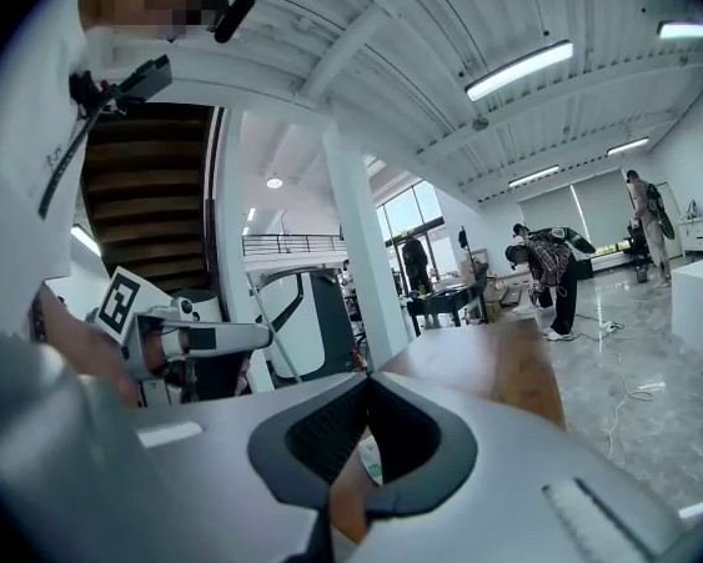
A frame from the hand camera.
Is pixel (482, 121) or pixel (230, 259) the nearer one? Answer: Pixel (230, 259).
Is pixel (496, 310) or pixel (225, 150) the nearer one? Answer: Pixel (225, 150).
Is pixel (236, 261) or pixel (500, 325) the nearer one? Answer: Pixel (500, 325).
Pixel (304, 276) — depth? I need it in mm. Answer: 1497 mm.
Pixel (230, 259) and pixel (500, 325): distance? I need it in mm. Answer: 1452 mm.
